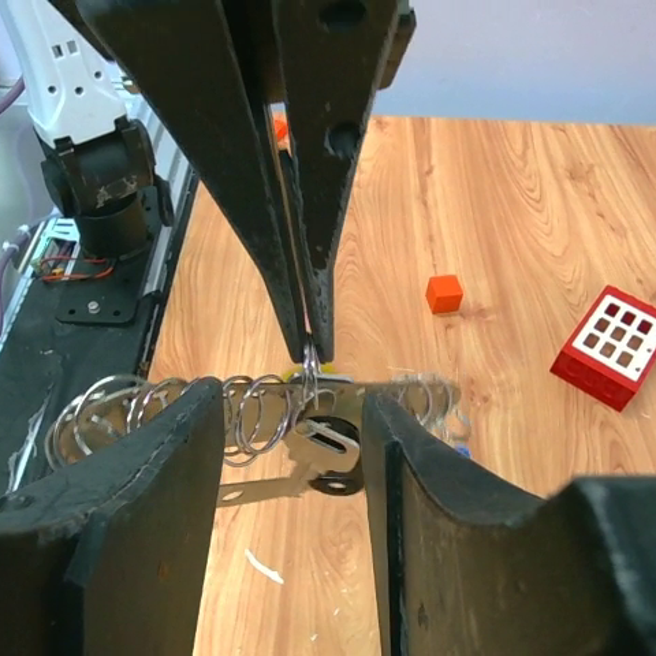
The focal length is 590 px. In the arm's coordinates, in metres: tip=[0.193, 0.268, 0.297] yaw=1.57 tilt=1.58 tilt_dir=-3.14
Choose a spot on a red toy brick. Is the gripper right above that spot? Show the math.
Red toy brick: pixel (608, 354)
Where the gripper would land: (285, 644)
Gap right in the image ≈ 0.253 m
Gap up in the image ≈ 0.204 m
Image right, in the arm's axes = (cos(yaw), sin(yaw)) = (cos(1.57), sin(1.57)) = (0.001, 1.000)
Image up, in the arm's axes = (-sin(yaw), cos(yaw)) = (-1.000, 0.001)
Move = gap right * image right + gap up * image up = 0.253 * (0.001, 1.000) + 0.204 * (-1.000, 0.001) = (-0.204, 0.253) m
Target = tip + move = (0.193, 0.268) + (-0.204, 0.253) = (-0.011, 0.521) m
Length of the move = sqrt((-0.204)^2 + 0.253^2) = 0.325 m
Lined up (within 0.02 m)? 0.325 >= 0.02, so no
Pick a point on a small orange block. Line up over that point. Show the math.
Small orange block: pixel (443, 290)
Where the gripper would land: (285, 644)
Gap right in the image ≈ 0.131 m
Gap up in the image ≈ 0.280 m
Image right, in the arm's axes = (cos(yaw), sin(yaw)) = (cos(1.57), sin(1.57)) = (0.001, 1.000)
Image up, in the arm's axes = (-sin(yaw), cos(yaw)) = (-1.000, 0.001)
Move = gap right * image right + gap up * image up = 0.131 * (0.001, 1.000) + 0.280 * (-1.000, 0.001) = (-0.280, 0.131) m
Target = tip + move = (0.193, 0.268) + (-0.280, 0.131) = (-0.087, 0.399) m
Length of the move = sqrt((-0.280)^2 + 0.131^2) = 0.309 m
Already lined up (within 0.02 m)? 0.309 >= 0.02, so no
